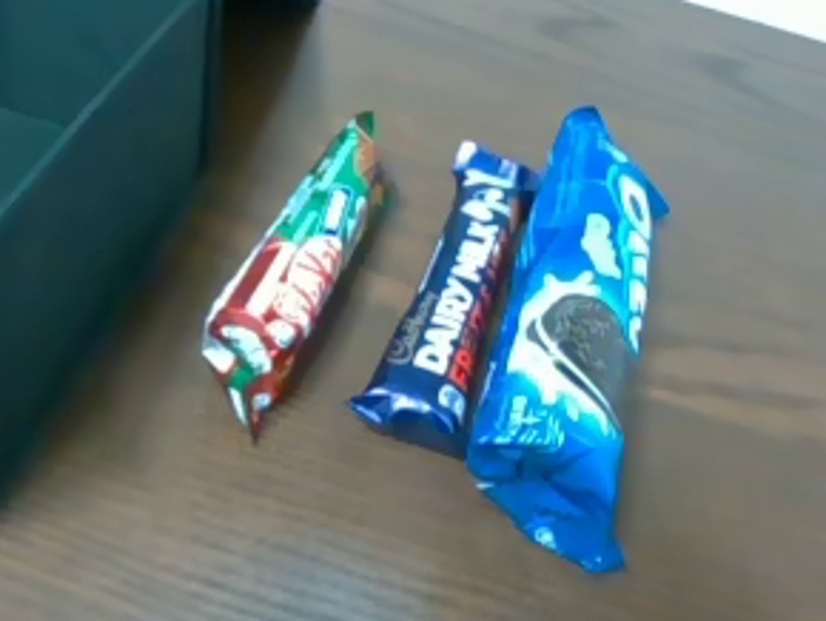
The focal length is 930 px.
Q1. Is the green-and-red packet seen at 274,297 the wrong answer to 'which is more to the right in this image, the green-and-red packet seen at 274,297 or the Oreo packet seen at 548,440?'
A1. yes

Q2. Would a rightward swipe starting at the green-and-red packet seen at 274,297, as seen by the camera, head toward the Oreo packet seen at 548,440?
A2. yes

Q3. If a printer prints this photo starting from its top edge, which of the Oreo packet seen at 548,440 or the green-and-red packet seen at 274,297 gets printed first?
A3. the green-and-red packet

